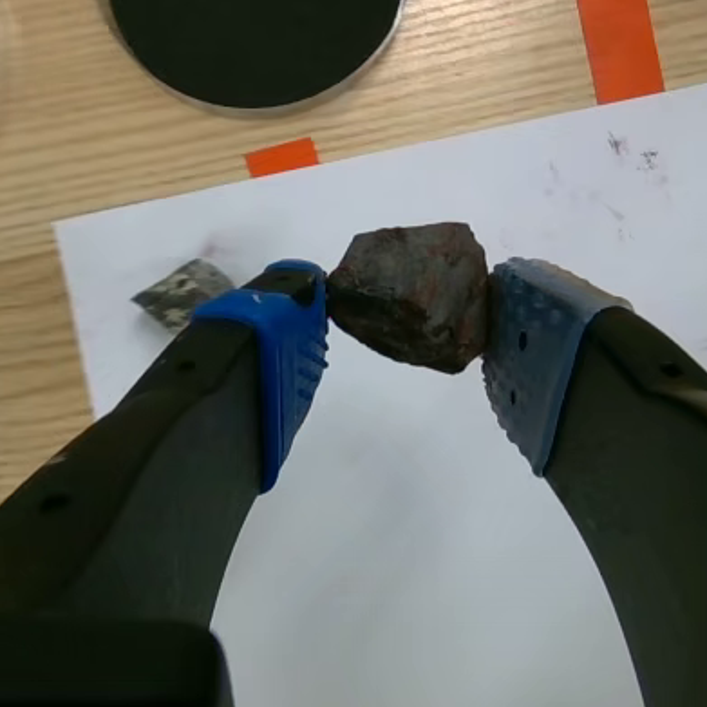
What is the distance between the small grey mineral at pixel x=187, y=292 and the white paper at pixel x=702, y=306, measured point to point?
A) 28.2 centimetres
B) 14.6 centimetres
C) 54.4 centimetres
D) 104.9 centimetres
B) 14.6 centimetres
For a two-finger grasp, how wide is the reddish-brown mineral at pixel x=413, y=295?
3.2 centimetres.
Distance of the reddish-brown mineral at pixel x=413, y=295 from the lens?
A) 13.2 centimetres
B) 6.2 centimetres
A) 13.2 centimetres
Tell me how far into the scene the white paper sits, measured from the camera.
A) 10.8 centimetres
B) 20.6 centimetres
B) 20.6 centimetres
